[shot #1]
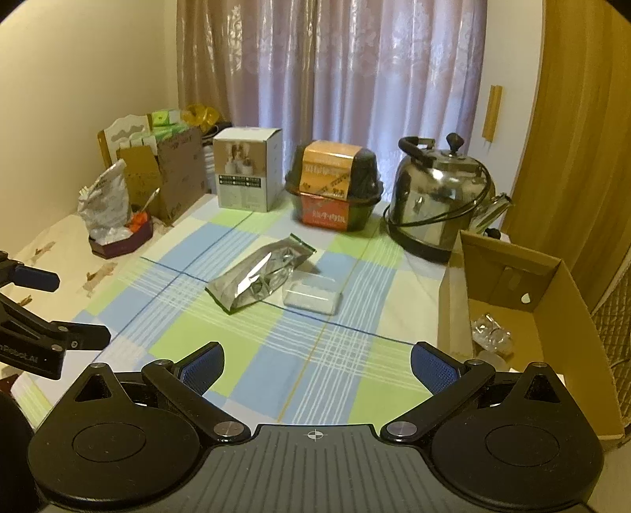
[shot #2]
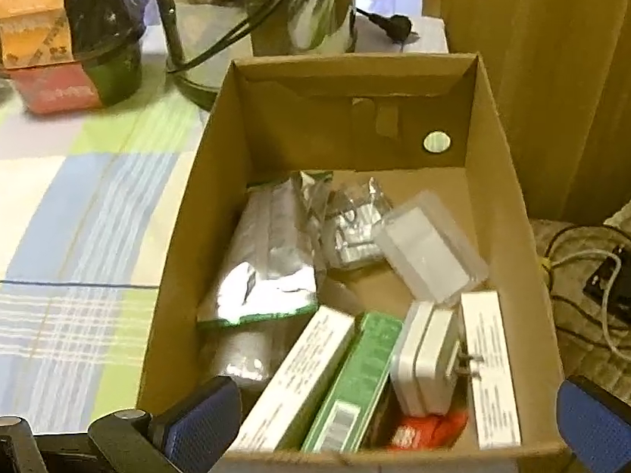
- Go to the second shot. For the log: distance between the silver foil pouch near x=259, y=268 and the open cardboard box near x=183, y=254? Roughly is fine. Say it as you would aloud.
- Fifty-five millimetres.
